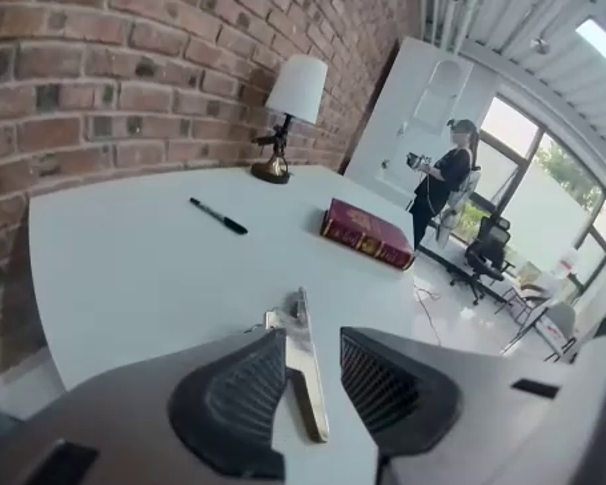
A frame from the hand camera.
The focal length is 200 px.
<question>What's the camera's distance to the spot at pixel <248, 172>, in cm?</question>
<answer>Along the camera's viewing axis, the spot at pixel <248, 172> is 60.6 centimetres out.</answer>
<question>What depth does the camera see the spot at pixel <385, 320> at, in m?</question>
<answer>The estimated depth of the spot at pixel <385, 320> from the camera is 0.289 metres.</answer>
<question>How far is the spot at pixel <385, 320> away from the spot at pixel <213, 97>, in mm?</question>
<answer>The 3D distance between the spot at pixel <385, 320> and the spot at pixel <213, 97> comes to 602 millimetres.</answer>
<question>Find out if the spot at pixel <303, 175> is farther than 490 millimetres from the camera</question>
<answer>yes</answer>
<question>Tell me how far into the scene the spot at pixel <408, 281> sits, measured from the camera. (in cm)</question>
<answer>Along the camera's viewing axis, the spot at pixel <408, 281> is 40.7 centimetres out.</answer>
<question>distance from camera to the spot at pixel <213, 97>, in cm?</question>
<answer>From the viewpoint of this photo, the spot at pixel <213, 97> is 40.1 centimetres away.</answer>
